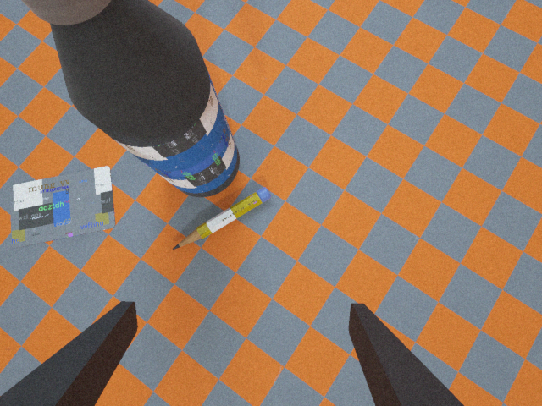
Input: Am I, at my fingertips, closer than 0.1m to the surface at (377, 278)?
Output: no
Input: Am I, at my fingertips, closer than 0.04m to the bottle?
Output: no
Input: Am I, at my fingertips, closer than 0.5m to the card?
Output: yes
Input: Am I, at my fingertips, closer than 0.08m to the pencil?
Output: no
